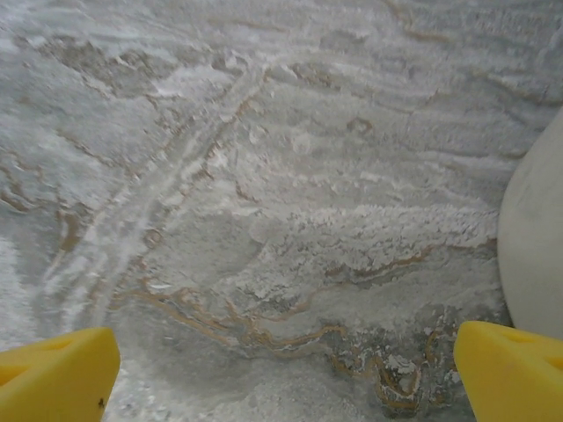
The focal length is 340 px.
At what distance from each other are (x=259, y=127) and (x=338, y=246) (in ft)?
0.298

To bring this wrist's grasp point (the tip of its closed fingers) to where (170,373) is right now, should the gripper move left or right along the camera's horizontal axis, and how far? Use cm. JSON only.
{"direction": "left", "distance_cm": 5.2}

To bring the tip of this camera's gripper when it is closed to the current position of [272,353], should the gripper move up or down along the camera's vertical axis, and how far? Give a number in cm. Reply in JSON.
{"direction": "down", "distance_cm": 2.9}

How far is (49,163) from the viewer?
0.216 m

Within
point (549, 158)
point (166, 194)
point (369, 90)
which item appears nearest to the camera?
point (549, 158)

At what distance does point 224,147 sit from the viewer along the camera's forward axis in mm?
209

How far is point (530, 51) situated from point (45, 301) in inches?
12.79

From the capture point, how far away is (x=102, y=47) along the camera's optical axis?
0.262 metres

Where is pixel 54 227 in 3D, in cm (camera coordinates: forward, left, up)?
(19.5, 13.1, -0.9)

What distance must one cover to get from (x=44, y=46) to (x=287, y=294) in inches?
10.91

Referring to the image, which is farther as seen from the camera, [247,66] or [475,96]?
[247,66]

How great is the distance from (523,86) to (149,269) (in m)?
0.244

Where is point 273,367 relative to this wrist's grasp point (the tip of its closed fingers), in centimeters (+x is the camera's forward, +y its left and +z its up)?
(5.9, 0.5, -3.4)

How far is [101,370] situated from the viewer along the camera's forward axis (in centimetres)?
8.7

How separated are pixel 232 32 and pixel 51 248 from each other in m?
0.192

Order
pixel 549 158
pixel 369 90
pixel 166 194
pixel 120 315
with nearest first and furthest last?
pixel 549 158 < pixel 120 315 < pixel 166 194 < pixel 369 90

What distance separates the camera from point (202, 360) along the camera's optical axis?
0.514ft

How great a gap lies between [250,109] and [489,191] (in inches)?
5.79

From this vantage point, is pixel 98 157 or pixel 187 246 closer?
pixel 187 246

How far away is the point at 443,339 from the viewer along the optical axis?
0.151 meters

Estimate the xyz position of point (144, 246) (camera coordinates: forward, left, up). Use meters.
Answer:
(0.185, 0.074, -0.019)

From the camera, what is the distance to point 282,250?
177 millimetres

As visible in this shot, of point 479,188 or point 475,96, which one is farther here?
point 475,96

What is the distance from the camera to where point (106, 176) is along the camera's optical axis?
0.208 meters

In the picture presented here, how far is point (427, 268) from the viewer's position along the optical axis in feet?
0.543

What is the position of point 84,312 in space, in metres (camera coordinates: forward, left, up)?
(0.172, 0.100, -0.051)

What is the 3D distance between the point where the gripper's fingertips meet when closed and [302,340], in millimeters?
68
